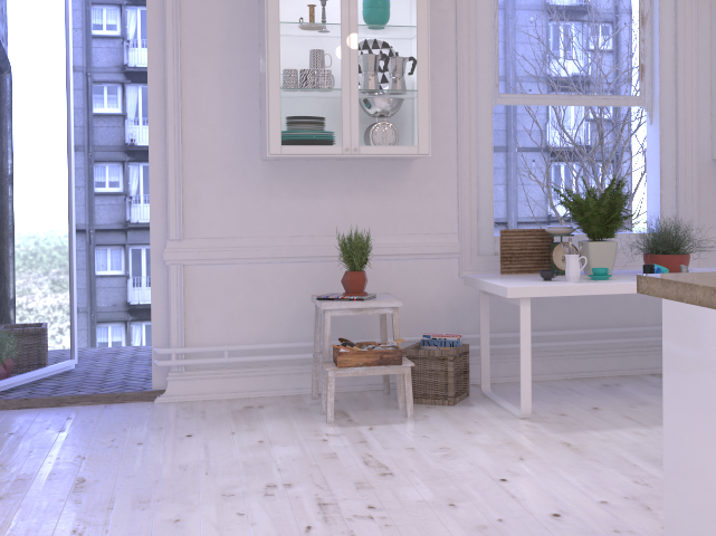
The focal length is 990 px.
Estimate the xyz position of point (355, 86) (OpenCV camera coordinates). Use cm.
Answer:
(-1, -90, 489)

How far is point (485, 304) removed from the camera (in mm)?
5149

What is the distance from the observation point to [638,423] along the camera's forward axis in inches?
174

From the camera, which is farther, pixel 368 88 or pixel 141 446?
pixel 368 88

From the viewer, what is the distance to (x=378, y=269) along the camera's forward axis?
17.6 ft

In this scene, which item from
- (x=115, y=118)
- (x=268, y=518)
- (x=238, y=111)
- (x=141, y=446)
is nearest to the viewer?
(x=268, y=518)

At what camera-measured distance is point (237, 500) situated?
3.48 meters

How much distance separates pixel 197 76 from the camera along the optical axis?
16.9 feet

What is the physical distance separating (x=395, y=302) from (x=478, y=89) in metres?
1.40

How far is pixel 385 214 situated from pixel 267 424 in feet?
4.51

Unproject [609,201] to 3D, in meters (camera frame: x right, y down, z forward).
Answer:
(1.27, -0.33, 4.91)

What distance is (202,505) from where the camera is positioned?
3443 millimetres

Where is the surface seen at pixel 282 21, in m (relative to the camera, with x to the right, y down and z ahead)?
(-0.37, -1.20, 4.81)

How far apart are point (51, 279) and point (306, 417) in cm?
202

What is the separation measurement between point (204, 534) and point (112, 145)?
5.73 metres

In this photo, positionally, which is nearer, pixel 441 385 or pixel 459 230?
pixel 441 385

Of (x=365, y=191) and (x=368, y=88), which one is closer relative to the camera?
(x=368, y=88)

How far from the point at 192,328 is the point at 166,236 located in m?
0.50

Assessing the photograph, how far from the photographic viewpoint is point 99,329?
8434 mm

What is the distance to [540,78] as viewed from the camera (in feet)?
18.4

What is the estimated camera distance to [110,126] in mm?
8337

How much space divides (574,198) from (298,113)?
1.44 meters

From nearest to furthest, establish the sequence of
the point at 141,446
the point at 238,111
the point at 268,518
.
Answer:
the point at 268,518 → the point at 141,446 → the point at 238,111
